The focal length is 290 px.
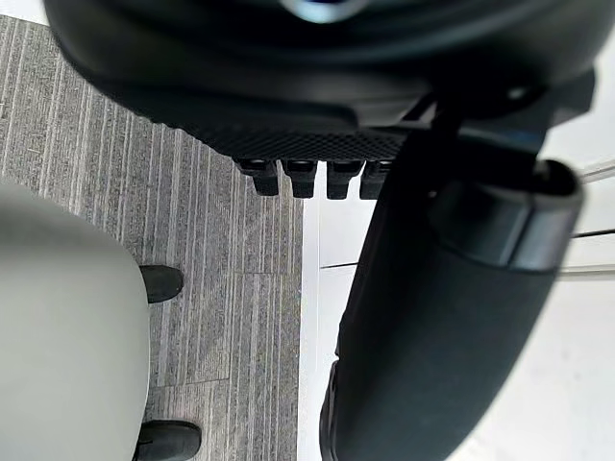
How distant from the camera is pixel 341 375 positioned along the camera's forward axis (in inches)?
2.62

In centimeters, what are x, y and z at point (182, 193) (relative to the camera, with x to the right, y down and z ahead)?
(-28.8, -10.5, 59.4)

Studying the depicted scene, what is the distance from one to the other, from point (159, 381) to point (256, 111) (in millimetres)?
635

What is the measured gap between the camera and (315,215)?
62.3 cm

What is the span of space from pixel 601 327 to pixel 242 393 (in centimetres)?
59.2

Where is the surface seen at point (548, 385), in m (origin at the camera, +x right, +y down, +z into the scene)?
(0.174, 0.108, 0.218)

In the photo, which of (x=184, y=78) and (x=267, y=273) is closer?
(x=184, y=78)

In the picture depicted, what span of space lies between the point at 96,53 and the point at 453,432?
95mm

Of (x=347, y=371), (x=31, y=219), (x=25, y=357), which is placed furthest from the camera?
(x=31, y=219)

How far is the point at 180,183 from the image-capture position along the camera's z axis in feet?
1.950

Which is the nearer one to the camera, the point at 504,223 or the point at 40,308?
the point at 504,223

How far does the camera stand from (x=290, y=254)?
672 millimetres

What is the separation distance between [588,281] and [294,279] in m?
0.534

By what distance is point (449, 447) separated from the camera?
0.208 feet

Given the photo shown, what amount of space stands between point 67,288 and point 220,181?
49.4 centimetres

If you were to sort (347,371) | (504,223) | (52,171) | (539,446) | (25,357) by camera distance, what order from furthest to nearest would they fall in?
(52,171) → (539,446) → (25,357) → (347,371) → (504,223)

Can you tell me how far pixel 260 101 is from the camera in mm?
48

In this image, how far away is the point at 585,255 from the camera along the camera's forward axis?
202 mm

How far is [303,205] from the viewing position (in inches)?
27.35

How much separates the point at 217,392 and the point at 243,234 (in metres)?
0.326

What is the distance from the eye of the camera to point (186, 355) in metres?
0.561

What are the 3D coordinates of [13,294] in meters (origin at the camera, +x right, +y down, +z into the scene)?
(-0.151, 0.025, 0.137)

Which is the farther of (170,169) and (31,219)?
(170,169)
